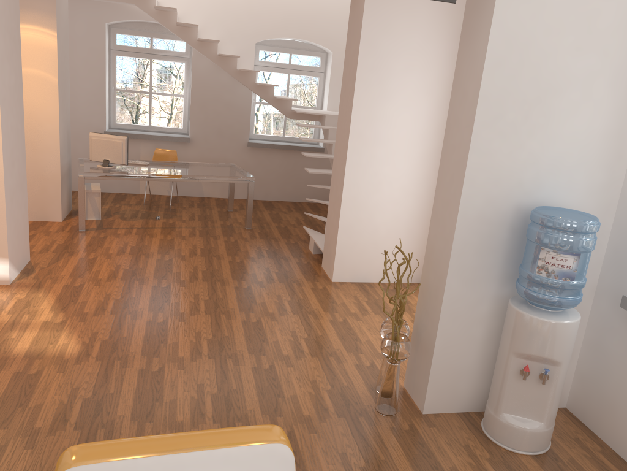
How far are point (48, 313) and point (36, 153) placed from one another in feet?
10.1

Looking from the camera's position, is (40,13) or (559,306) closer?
(559,306)

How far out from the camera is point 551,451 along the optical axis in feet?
11.2

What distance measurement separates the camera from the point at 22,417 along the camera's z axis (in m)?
3.22

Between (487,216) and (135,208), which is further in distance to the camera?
(135,208)

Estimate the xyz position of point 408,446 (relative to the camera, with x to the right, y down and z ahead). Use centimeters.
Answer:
(58, 129, 331)

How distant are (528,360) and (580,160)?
50.2 inches

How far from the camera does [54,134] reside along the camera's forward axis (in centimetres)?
679

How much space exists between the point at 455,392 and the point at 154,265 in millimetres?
3565

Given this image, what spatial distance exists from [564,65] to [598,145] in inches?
22.2

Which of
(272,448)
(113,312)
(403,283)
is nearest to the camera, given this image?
(272,448)

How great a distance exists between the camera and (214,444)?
84.5 inches

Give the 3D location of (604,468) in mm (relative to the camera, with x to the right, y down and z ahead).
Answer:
(1772, 1414, 3305)

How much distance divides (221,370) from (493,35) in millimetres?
2829

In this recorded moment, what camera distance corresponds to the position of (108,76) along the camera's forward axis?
346 inches

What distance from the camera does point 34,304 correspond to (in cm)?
468

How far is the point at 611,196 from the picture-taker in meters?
3.50

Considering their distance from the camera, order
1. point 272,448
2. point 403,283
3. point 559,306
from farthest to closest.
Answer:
point 403,283 → point 559,306 → point 272,448

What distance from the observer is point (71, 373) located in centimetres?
372

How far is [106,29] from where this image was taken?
8348 mm

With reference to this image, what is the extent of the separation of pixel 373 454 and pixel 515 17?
2.62 meters

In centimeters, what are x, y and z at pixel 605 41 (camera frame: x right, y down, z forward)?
(171, -114, 318)

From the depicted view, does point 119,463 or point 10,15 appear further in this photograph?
point 10,15
